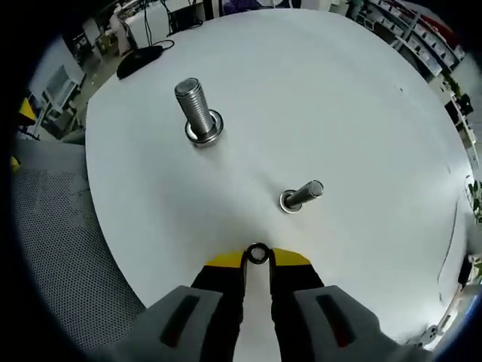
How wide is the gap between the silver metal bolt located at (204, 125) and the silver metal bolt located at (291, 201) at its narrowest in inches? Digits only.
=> 3
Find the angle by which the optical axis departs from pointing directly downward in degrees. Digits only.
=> 15
